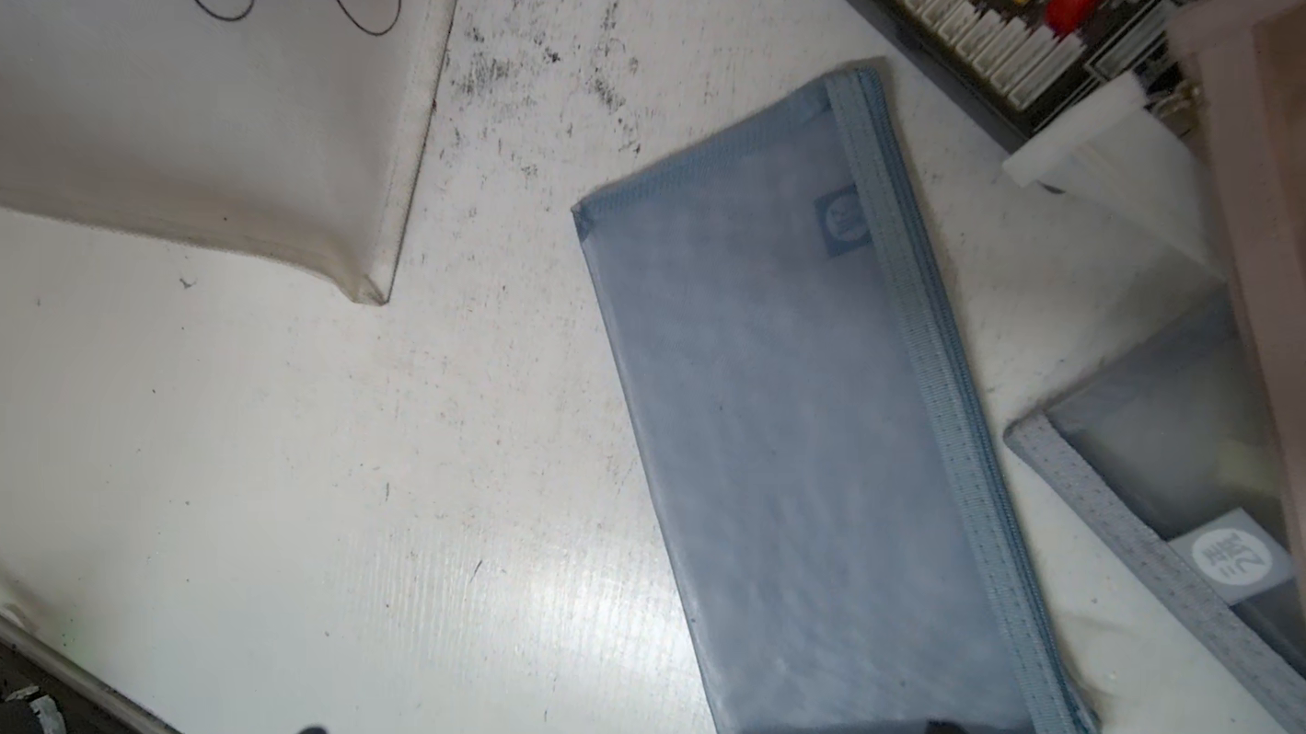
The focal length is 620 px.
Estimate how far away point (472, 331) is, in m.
0.281
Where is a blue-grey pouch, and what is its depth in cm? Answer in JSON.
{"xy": [868, 618], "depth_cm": 21.8}
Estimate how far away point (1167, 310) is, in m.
0.182
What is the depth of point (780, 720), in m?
0.232
